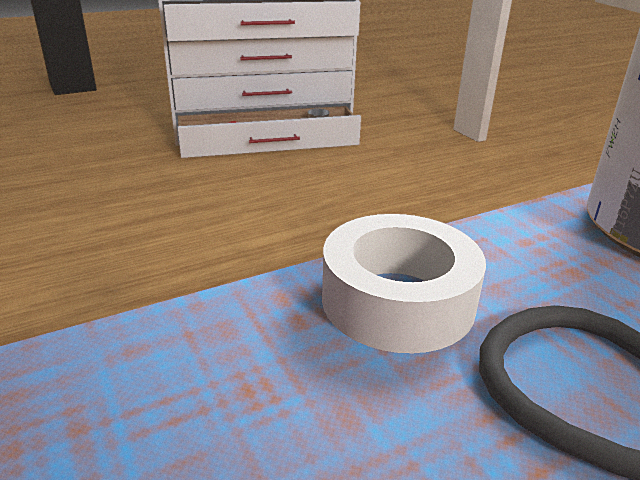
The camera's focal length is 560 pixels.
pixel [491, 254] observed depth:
21.3 cm
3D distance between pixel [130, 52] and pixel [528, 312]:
318.6 cm
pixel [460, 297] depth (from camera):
16.0 cm
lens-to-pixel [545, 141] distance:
201.0 cm
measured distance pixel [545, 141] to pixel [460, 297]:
203.6 cm
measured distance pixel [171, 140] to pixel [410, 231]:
186.4 cm
